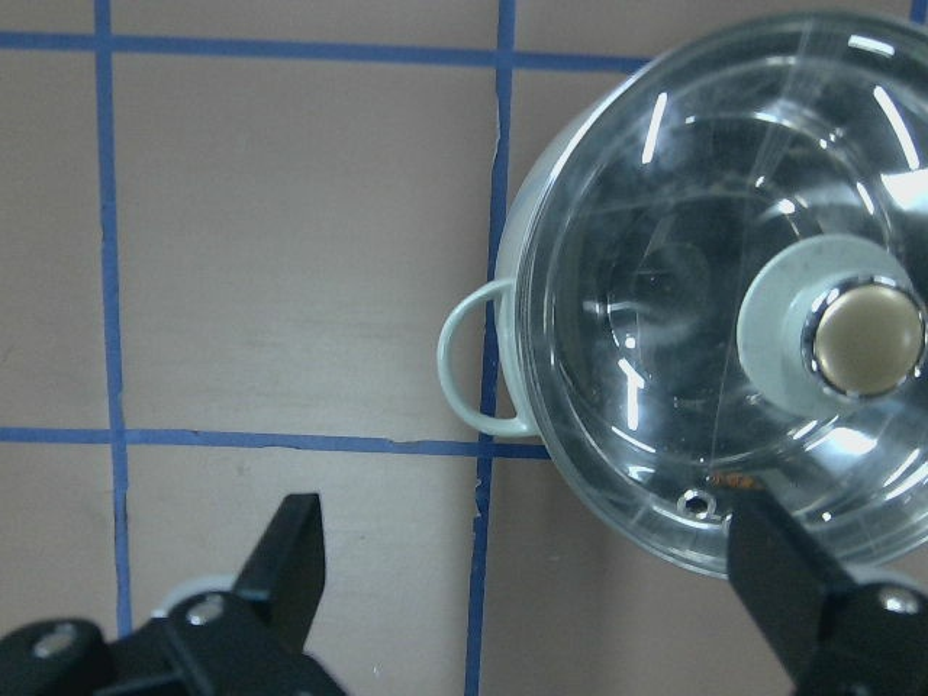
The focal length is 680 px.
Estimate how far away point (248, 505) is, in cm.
45.0
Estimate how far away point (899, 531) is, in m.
0.310
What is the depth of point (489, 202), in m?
0.418
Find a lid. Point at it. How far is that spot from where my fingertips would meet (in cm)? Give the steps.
Where the fingertips would meet: at (524, 510), depth ≈ 15.9 cm
Lid: at (722, 286), depth ≈ 37.4 cm
Forward = object depth − fingertip depth = 37.4 − 15.9 = 21.5 cm
Right of the fingertips ≈ 12.4 cm
Down from the fingertips ≈ -7.1 cm
Straight-line distance = √(forward² + right² + down²) = √(21.5² + 12.4² + (-7.1)²) = 25.8 cm
